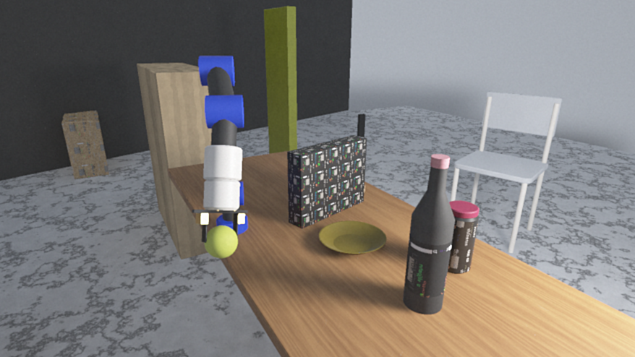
Prompt: Camera-to-plate seen at (x=352, y=237) range? Give it in cm. Reply in plain English.
Response: It's about 99 cm away.

Prompt: Camera-to-jar seen at (x=463, y=235) range? Give it in cm. Reply in plain English.
Response: It's about 81 cm away.

Prompt: Camera-to-surface at (x=202, y=66) range? Give it in cm. Reply in plain English.
Response: It's about 79 cm away.

Prompt: Camera-to-surface at (x=362, y=200) range? Give it in cm. Reply in plain English.
Response: It's about 122 cm away.

Prompt: Camera-to-box seen at (x=325, y=179) range? Give it in cm. Reply in plain English.
Response: It's about 106 cm away.

Prompt: Camera-to-bottle seen at (x=429, y=243) range? Give it in cm. Reply in plain English.
Response: It's about 67 cm away.

Prompt: Please give distance of the box seen at (x=325, y=179) from the jar seen at (x=463, y=235). Give it in cm. Reply in plain English.
Response: They're about 40 cm apart.

Prompt: Is it the case that the surface at (x=187, y=183) is closer to the camera than the surface at (x=469, y=247)?
Response: No.

